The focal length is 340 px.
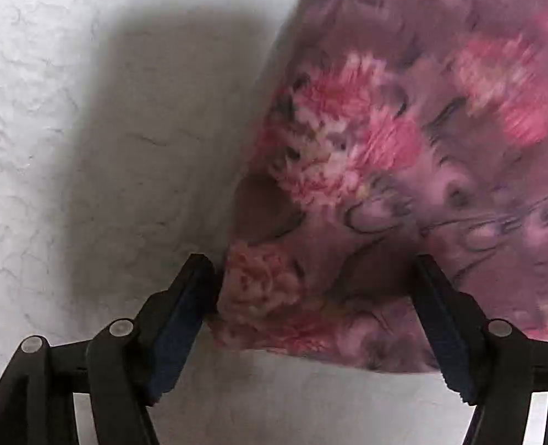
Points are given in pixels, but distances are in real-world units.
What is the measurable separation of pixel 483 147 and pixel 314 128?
0.073m

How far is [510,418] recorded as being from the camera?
44 millimetres

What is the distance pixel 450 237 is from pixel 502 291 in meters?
0.039

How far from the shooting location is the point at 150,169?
122 mm

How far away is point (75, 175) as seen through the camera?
119 mm

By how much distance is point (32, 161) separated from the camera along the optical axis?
4.56 inches

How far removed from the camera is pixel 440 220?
0.399ft

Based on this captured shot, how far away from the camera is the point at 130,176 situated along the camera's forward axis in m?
0.122

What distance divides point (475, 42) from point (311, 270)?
126 mm

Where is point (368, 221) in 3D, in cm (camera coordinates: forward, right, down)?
(12.2, 3.5, 0.0)

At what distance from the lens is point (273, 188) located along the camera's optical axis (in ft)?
0.404

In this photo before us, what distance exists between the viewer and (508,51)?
119 mm

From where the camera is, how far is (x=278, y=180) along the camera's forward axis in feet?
0.403

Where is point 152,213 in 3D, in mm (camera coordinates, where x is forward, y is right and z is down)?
(122, -46, -3)

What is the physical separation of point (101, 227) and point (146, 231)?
0.74 inches

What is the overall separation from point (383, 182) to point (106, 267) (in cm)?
11.0

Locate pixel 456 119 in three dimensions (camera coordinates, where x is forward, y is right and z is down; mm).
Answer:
(119, 74, -41)

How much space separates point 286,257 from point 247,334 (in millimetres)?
33
